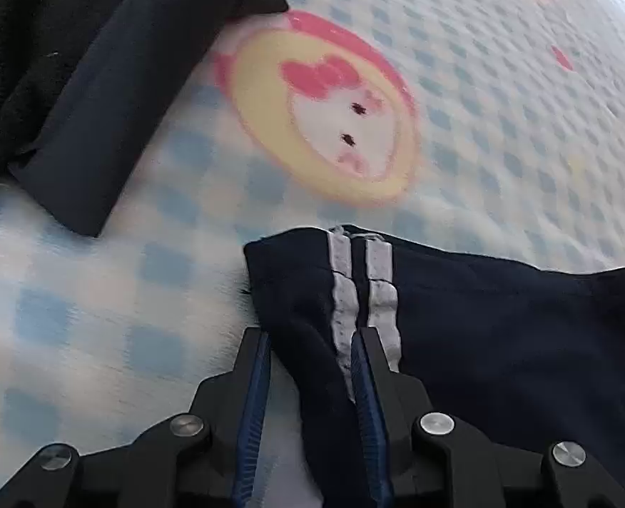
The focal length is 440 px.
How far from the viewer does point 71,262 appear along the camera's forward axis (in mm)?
109

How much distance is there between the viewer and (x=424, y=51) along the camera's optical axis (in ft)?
0.859

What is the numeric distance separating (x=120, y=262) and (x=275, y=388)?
0.056 metres

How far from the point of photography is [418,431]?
0.249 ft

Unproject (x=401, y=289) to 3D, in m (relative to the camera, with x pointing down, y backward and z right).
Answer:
(0.012, -0.141, 0.029)

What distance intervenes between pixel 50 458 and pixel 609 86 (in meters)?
0.651

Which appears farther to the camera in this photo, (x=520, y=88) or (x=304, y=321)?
(x=520, y=88)

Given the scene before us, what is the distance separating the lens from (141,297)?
11.4cm

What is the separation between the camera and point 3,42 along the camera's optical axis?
9.7 centimetres

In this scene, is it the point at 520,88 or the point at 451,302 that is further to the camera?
the point at 520,88

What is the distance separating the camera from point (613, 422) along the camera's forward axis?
14.3 centimetres

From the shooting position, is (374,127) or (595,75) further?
(595,75)

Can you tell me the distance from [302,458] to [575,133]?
13.16 inches

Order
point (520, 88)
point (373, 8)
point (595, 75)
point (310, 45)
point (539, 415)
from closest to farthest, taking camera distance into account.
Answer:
point (539, 415) < point (310, 45) < point (373, 8) < point (520, 88) < point (595, 75)

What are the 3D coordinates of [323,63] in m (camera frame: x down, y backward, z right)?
(-0.097, -0.210, 0.006)

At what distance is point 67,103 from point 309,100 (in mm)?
113

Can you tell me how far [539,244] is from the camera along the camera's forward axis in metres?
0.221

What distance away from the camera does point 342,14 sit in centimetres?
24.1

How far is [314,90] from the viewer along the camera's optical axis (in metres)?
0.198

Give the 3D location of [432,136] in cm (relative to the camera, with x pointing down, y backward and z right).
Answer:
(-6.2, -22.3, 6.5)

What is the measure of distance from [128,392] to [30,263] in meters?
0.045

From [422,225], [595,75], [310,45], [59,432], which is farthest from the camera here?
[595,75]

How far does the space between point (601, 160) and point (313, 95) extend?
0.273 meters
